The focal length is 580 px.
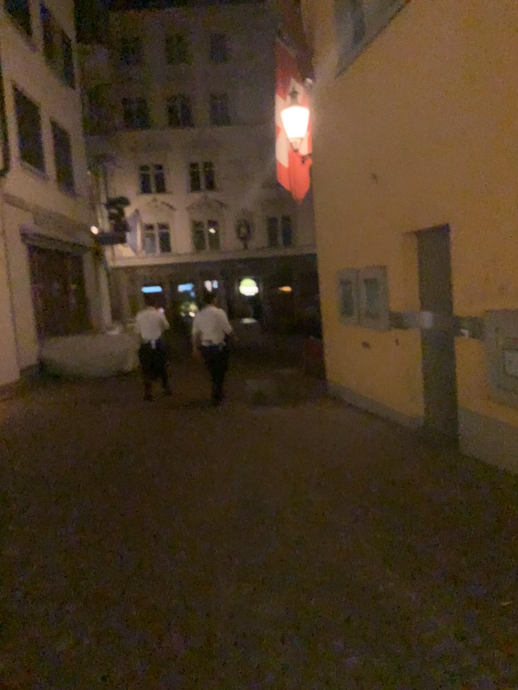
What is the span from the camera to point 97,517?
393 centimetres

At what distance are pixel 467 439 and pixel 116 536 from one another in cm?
289

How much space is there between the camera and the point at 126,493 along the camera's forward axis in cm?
434

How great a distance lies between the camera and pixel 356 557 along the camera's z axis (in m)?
3.23

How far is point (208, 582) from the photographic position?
306cm

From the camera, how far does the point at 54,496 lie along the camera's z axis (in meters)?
4.30

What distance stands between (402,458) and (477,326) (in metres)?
1.30

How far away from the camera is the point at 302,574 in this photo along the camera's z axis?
10.1ft

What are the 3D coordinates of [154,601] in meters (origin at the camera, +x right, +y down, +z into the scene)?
(-0.51, 1.30, 2.86)

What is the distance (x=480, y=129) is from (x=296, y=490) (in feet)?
10.0

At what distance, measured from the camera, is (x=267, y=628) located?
8.53 ft

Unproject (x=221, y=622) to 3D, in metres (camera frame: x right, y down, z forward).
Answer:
(-0.17, 1.30, 2.65)

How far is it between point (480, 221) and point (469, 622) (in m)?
2.89

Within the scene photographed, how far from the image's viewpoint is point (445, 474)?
443cm

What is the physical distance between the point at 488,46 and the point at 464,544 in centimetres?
345

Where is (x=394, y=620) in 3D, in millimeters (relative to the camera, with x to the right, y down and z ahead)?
(612, 1272, 2613)

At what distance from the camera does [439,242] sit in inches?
189
